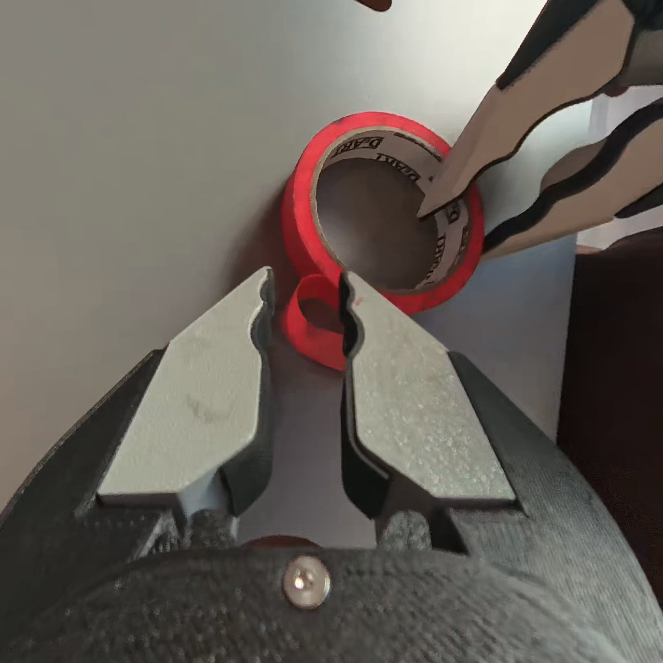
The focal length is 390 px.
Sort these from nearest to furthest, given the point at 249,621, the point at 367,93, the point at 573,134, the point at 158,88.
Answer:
1. the point at 249,621
2. the point at 158,88
3. the point at 367,93
4. the point at 573,134

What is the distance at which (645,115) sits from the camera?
15.2 cm

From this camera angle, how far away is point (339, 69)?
20.3cm

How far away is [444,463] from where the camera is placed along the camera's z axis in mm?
71

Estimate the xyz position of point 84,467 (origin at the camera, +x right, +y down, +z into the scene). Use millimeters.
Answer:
(-43, 23, 67)

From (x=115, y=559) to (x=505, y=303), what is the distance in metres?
0.22

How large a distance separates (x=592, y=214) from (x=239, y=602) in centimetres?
19.4

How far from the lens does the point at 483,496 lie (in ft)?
0.22

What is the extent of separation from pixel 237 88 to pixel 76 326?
13.5 centimetres

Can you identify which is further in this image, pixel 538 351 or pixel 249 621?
pixel 538 351

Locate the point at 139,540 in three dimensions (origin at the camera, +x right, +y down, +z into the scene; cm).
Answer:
(-2.9, 3.1, 5.8)

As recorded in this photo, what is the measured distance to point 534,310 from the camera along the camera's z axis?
9.05 inches

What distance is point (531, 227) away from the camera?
0.18 meters

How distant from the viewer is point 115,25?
16.6 centimetres

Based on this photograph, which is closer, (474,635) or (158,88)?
(474,635)

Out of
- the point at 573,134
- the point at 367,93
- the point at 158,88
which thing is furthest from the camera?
the point at 573,134

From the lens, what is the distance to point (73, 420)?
14.7 cm

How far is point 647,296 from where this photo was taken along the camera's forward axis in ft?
0.71

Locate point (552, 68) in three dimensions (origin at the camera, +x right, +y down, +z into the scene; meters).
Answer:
(0.082, -0.099, 0.145)

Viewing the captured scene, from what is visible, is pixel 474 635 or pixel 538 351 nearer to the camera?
pixel 474 635

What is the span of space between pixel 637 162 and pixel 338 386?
0.499ft

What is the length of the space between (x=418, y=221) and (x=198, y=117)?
0.12 metres

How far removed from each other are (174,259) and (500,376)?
176 millimetres
